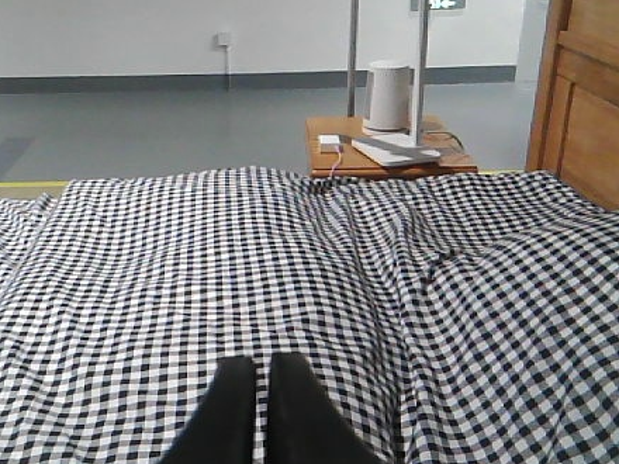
farthest of the surface at (477, 428) and the white lamp at (388, 101)	white lamp at (388, 101)
additional distance the surface at (570, 127) beyond the surface at (542, 294) (millimetres)	617
viewer distance to the surface at (66, 350) (millimetres)	822
the surface at (419, 421) distance from lens (millimetres)	771
